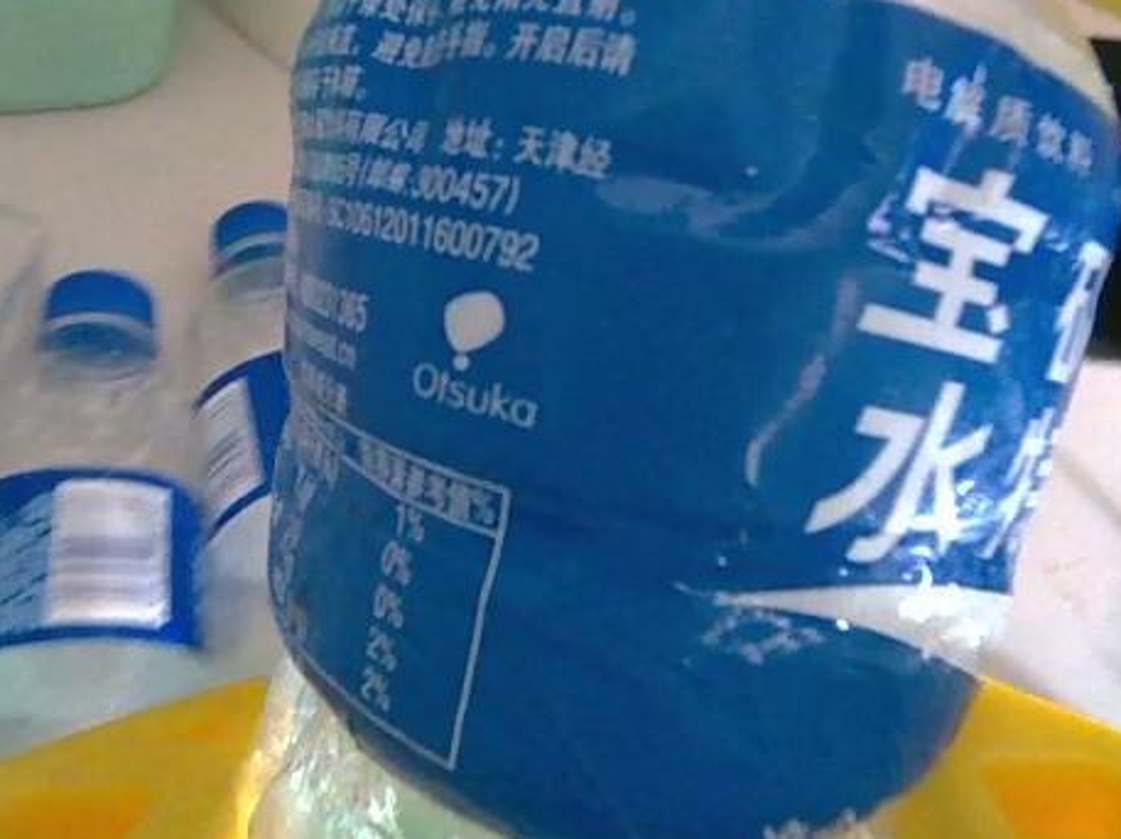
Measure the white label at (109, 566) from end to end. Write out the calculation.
True size ≈ 3.3 cm
Edge pixels: (109, 479), (109, 624)
Size in the image = 624 - 479 = 145 px
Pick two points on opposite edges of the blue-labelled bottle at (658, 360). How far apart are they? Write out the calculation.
True size ≈ 5.2 cm
Edge pixels: (290, 341), (1069, 383)
Size in the image = √((1069 - 290)² + (383 - 341)²) = 780 px
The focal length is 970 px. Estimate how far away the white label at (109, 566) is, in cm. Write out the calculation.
Distance = focal length · true size / size in the image = 970 · 3.3 / 145 = 22.1 cm
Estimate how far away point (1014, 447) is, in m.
0.061
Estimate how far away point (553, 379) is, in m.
0.053
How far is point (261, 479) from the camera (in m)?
0.237
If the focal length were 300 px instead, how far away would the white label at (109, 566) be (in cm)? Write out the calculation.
Distance = focal length · true size / size in the image = 300 · 3.3 / 145 = 6.8 cm
